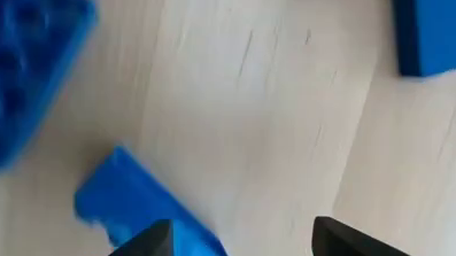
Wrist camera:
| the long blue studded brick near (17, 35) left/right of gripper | left |
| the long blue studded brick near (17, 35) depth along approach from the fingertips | 0.029 m |
